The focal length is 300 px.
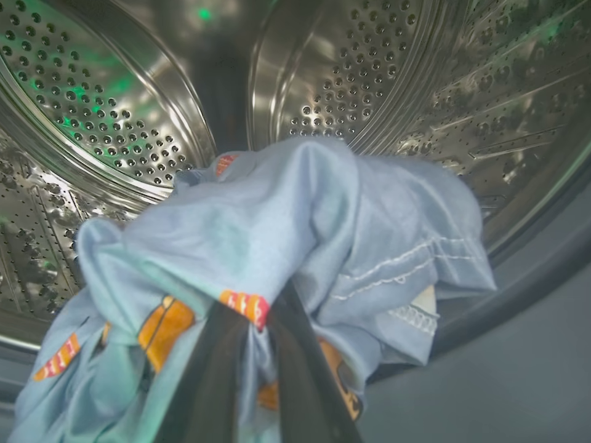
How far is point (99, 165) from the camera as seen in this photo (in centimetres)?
31.6

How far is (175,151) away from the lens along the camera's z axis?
34.3 cm

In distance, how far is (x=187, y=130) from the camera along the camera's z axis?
0.340 metres

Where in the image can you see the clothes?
(265, 228)

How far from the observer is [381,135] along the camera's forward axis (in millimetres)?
350

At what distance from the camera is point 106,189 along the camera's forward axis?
12.74 inches

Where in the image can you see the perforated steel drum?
(105, 122)

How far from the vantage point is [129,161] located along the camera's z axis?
33.2 cm

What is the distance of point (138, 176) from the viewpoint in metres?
0.339
